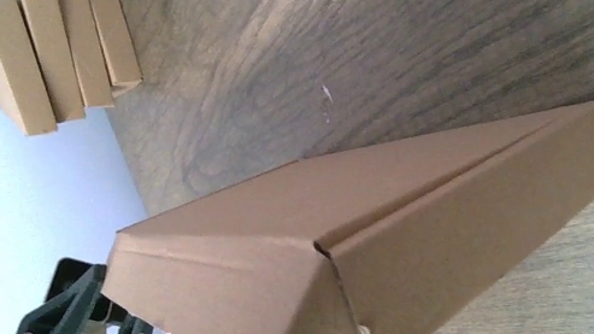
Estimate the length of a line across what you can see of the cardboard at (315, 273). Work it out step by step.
Actual size: about 15.3 cm
Edge pixels: (129, 311), (566, 222)
Apparent size = sqrt((566 - 129)^2 + (311 - 222)^2) = 446 px
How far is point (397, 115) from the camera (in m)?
0.249
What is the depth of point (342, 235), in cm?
10.1
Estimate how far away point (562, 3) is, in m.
0.168
